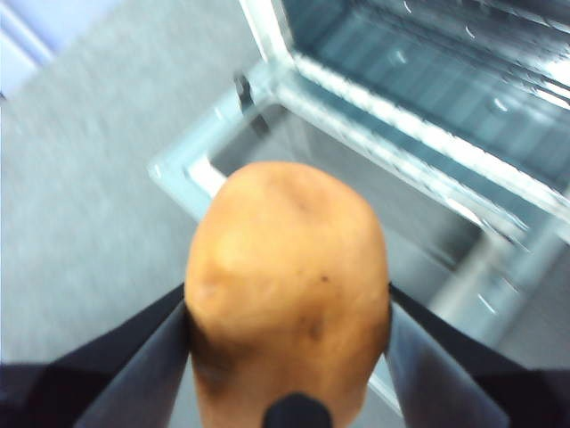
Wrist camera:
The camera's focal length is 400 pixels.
### Estimate depth: the spot at (50, 106). Use cm. Answer in a sentence.
The spot at (50, 106) sits 49.1 cm from the camera.

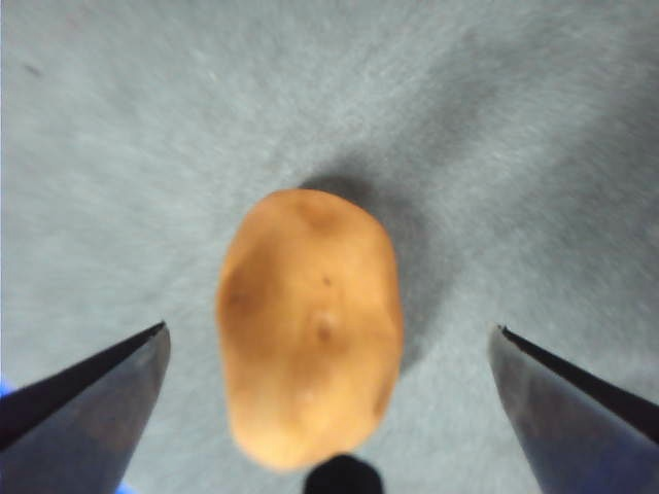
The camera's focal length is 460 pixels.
### Estimate depth: the potato seen at (310, 324). Use cm. Answer in a sentence.
The potato seen at (310, 324) sits 13.5 cm from the camera.

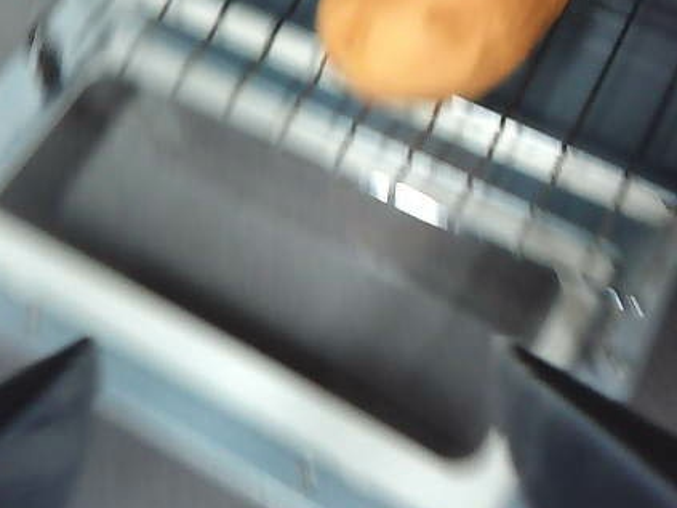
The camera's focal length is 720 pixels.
### Estimate depth: the spot at (253, 180). Use cm. Answer in a sentence.
The spot at (253, 180) sits 32.9 cm from the camera.

